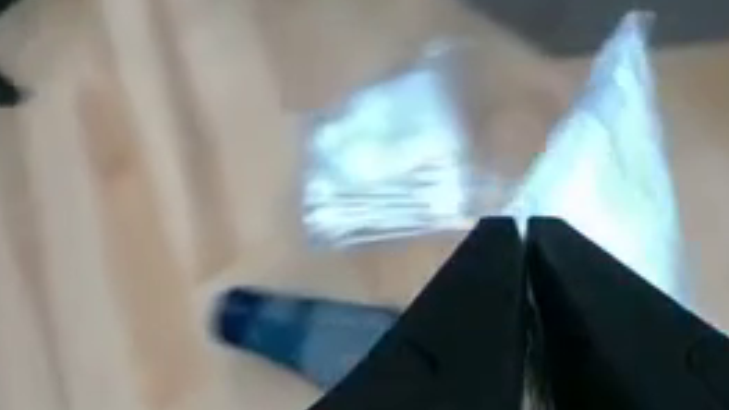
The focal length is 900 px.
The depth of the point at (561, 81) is 0.40 m.
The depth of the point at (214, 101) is 0.51 m.
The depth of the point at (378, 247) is 0.43 m.
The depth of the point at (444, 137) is 0.40 m.
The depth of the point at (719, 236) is 0.34 m.
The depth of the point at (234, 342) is 0.43 m.
